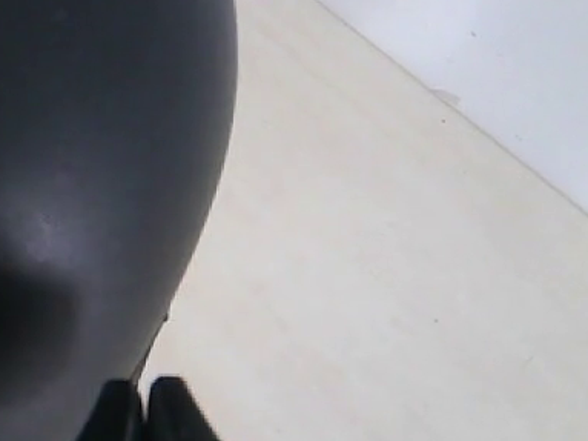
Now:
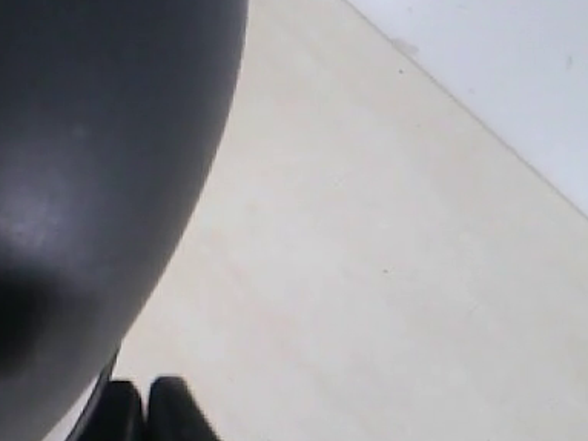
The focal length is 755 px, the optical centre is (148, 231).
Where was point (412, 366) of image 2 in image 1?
[467, 418]
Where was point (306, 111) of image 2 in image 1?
[349, 163]
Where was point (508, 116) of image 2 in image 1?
[558, 161]
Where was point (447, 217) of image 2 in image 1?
[499, 264]
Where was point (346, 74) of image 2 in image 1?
[388, 126]
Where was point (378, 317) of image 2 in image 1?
[430, 367]
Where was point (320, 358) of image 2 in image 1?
[370, 410]
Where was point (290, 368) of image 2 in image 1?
[340, 419]
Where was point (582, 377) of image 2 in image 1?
out of view
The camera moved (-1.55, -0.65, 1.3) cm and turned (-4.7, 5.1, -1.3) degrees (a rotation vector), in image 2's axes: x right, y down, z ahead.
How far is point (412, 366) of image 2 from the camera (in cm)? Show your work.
In image 1: (467, 418)
Lens distortion: small
Without the rotation = (467, 418) rotated by (4.7, -5.1, 1.3) degrees = (383, 355)
Shift in x = 383 - 412 = -29 px
Pixels from centre = 383 - 148 = 235 px
Depth = (focal length * move right - pixels from centre * move ahead) / shift = (755 * (-1.55) - 235 * 1.3) / (-29) = (-1170.25 - 305.5) / (-29) = -1475.75 / (-29) = 50.9 cm
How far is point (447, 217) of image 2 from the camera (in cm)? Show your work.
In image 1: (499, 264)
Lens distortion: small
Without the rotation = (499, 264) rotated by (4.7, -5.1, 1.3) degrees = (420, 209)
Shift in x = 420 - 447 = -27 px
Pixels from centre = 420 - 148 = 272 px
Depth = (focal length * move right - pixels from centre * move ahead) / shift = (755 * (-1.55) - 272 * 1.3) / (-27) = (-1170.25 - 353.6) / (-27) = -1523.85 / (-27) = 56.4 cm
